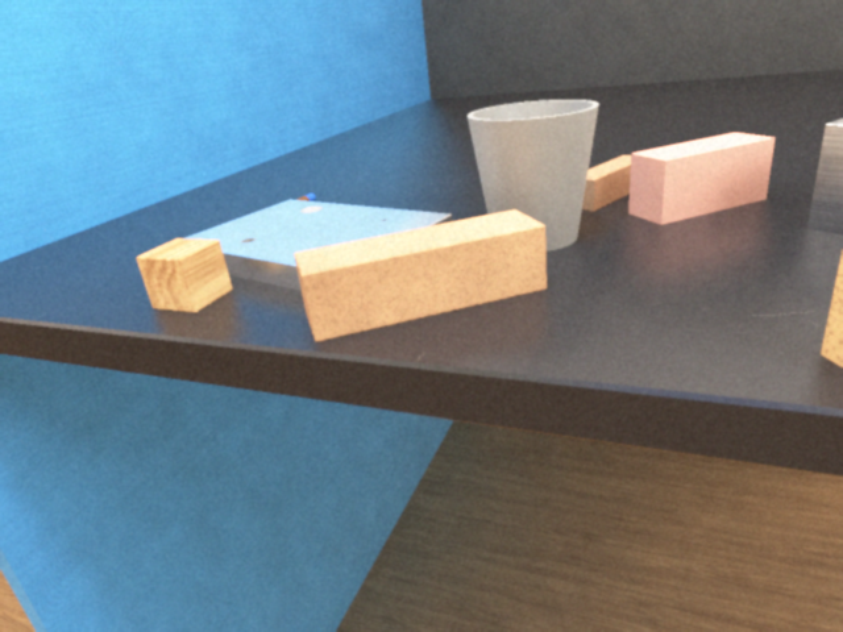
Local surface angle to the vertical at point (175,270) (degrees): 1 deg
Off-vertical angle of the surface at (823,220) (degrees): 0 deg
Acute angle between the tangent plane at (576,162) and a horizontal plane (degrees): 81 deg
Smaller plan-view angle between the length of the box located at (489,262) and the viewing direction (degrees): 76 deg
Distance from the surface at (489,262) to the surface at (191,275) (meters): 0.17 meters
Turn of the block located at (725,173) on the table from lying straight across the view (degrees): 21 deg
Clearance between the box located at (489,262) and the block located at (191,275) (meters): 0.07 meters
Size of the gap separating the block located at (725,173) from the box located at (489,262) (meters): 0.12 meters
